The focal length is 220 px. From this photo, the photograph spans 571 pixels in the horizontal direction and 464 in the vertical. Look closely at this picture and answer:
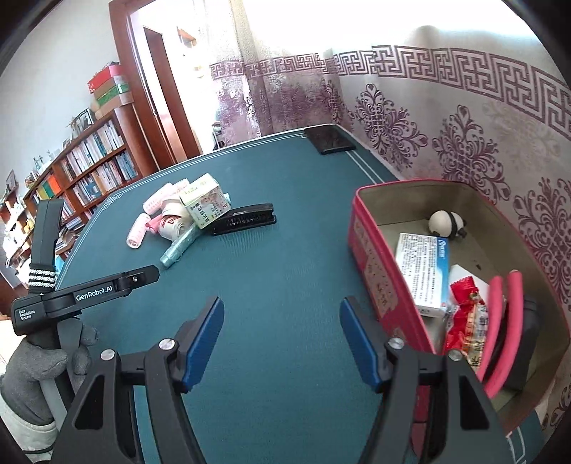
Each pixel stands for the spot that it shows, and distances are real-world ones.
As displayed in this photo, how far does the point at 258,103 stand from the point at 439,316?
625 mm

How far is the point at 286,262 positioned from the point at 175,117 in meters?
2.450

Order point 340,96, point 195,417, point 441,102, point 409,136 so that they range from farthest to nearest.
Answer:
point 340,96
point 409,136
point 441,102
point 195,417

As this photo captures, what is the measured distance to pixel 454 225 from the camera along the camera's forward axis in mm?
194

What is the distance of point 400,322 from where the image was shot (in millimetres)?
125

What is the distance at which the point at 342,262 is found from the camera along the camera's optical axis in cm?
22.6

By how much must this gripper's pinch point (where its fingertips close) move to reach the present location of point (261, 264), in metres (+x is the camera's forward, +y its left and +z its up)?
(0.118, 0.025, 0.013)

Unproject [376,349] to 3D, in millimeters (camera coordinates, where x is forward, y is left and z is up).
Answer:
(70, -35, -39)

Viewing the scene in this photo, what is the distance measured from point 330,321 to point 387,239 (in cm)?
11.1

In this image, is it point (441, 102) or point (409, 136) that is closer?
point (441, 102)

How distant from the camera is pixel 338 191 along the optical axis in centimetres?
31.6

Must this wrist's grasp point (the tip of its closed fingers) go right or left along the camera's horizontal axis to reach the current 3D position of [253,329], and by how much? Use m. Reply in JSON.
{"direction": "left", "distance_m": 0.027}

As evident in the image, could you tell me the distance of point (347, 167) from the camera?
0.361m

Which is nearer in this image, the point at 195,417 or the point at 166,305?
the point at 195,417

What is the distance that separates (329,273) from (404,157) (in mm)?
223

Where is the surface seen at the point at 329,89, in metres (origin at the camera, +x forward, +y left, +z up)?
(0.500, -0.132, 0.431)

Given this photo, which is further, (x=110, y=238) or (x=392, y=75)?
(x=110, y=238)

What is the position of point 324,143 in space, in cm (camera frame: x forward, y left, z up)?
(43.4, -9.0, 21.4)

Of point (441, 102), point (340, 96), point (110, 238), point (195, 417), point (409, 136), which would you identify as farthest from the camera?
point (340, 96)

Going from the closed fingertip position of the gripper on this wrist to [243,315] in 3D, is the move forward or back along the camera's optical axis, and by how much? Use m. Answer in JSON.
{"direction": "forward", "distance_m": 0.076}

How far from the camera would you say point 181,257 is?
28.3 centimetres

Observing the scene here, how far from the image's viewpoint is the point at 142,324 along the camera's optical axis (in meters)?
0.215

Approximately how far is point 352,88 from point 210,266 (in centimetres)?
40.2

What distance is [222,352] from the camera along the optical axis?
181 millimetres

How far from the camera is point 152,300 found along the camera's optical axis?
23.9cm

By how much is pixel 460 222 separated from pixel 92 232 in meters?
0.753

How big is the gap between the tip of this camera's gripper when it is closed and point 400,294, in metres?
0.075
